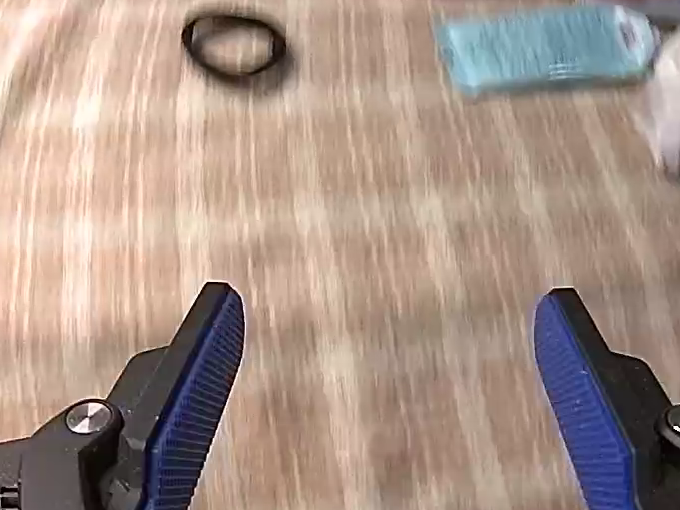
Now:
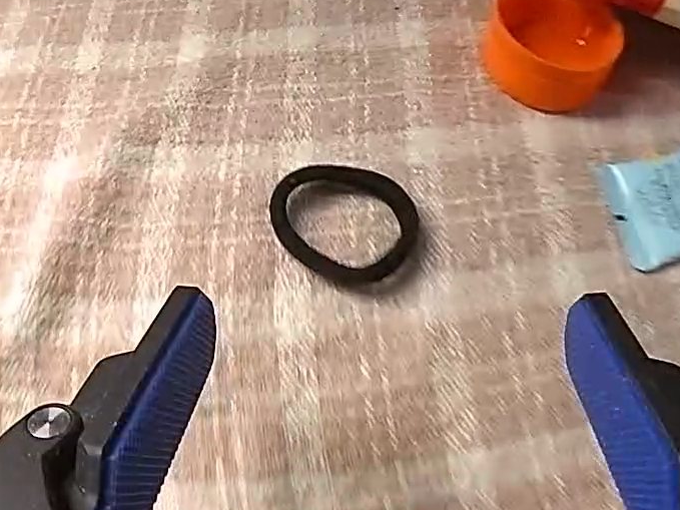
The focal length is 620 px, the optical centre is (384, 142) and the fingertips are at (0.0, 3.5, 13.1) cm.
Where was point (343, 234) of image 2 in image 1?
[233, 50]
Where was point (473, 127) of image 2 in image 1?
out of view
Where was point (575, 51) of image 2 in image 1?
out of view
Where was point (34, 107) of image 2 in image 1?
out of view
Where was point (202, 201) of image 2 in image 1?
[134, 33]
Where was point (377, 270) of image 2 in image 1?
[252, 71]
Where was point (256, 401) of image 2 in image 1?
[157, 160]
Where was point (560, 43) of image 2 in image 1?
out of view
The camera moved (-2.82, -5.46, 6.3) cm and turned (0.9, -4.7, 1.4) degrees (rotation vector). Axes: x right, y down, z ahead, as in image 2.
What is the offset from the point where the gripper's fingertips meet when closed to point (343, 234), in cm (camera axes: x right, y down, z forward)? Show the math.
In image 1: (233, 50)
Lens distortion: small
Without the rotation = (233, 50) rotated by (-0.9, 4.7, -1.4) degrees = (284, 64)
Disparity in y = 64 - 234 = -170 px
Pixels from centre = 64 - 142 = -78 px
Depth = (focal length · move down - pixels from centre · move ahead) / disparity = (620 · (-5.46) - (-78) · 6.3) / (-170) = (-3385.2 - (-491.4)) / (-170) = -2893.8 / (-170) = 17.0 cm
Right of the camera = (x - centre x) · depth / focal length = (343 - 384) · 17.0 / 620 = -1.1 cm
Down from the camera = (y - centre y) · depth / focal length = (234 - 142) · 17.0 / 620 = 2.5 cm
Offset = (right, down, depth) - fingertips = (-1.1, 2.5, 17.0) - (0.0, 3.5, 13.1) = (-1.1, -1.0, 3.9) cm
Between the fingers? no
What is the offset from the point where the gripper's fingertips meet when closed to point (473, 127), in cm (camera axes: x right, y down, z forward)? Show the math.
In image 1: out of view, so can't triangulate
Estimated depth ≈ 20.0 cm
Right of the camera = (x - centre x) · depth / focal length = (473 - 384) · 20.0 / 620 = 2.9 cm
Down from the camera = (y - centre y) · depth / focal length = (127 - 142) · 20.0 / 620 = -0.5 cm
Offset = (right, down, depth) - fingertips = (2.9, -0.5, 20.0) - (0.0, 3.5, 13.1) = (2.9, -4.0, 6.9) cm
Between the fingers? no
